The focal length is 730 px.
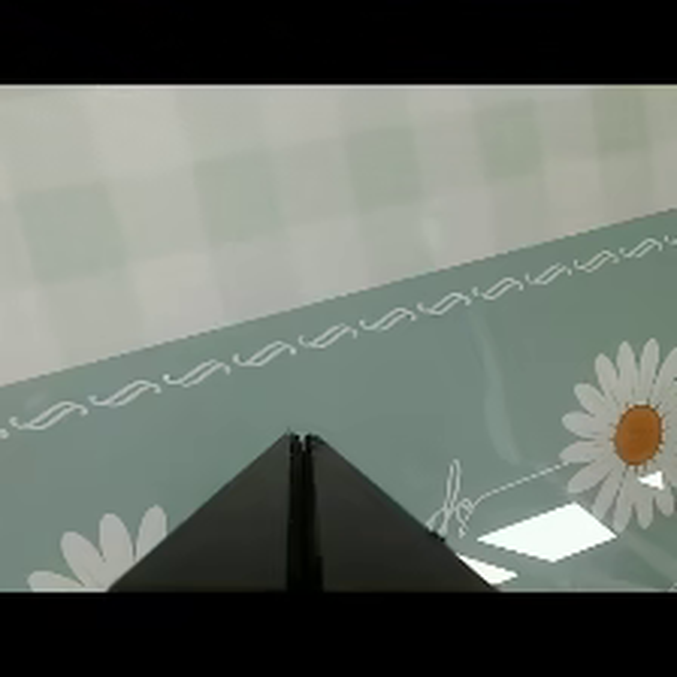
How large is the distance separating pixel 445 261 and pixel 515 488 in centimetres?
14.1

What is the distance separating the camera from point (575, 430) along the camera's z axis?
0.437m

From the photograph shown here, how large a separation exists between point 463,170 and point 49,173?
0.212 m

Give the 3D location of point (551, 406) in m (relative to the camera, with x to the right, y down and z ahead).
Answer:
(0.140, 0.033, 0.429)

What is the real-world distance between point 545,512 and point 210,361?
0.226 metres

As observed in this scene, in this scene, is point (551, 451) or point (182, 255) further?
point (551, 451)

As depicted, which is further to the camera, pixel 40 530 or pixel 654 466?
pixel 654 466

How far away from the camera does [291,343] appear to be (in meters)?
0.368

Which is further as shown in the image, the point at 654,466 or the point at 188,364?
the point at 654,466

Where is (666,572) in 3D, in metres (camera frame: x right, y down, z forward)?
(0.230, 0.146, 0.476)

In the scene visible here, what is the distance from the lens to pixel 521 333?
1.368ft

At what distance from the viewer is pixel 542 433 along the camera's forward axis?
0.429 meters

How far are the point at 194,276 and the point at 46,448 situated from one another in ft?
0.343

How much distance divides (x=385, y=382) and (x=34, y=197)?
7.65 inches

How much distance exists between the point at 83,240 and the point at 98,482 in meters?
0.112

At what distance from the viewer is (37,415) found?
328 millimetres

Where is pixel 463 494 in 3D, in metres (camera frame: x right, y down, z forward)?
(0.085, 0.082, 0.413)

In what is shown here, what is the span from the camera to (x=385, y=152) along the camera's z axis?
376 mm

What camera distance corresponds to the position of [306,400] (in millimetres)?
374

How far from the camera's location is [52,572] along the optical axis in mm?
336

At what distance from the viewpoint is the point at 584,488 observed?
0.444 m
